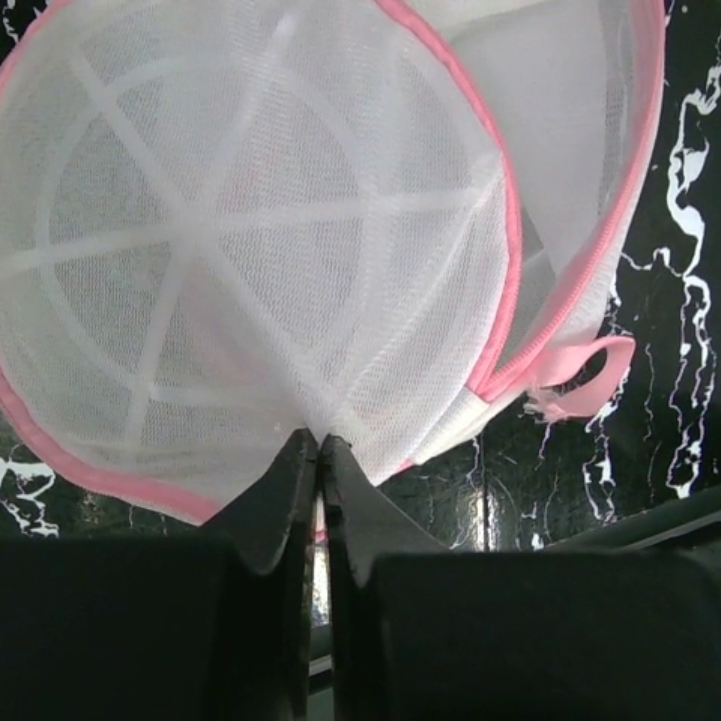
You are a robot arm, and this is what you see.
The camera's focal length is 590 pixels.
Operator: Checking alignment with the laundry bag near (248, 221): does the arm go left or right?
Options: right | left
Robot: left
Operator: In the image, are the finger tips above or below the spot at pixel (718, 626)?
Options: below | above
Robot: above
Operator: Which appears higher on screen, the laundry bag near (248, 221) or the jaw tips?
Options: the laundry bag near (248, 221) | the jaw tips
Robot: the laundry bag near (248, 221)
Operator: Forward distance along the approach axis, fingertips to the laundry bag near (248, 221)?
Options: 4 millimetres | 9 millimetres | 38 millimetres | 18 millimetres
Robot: 38 millimetres
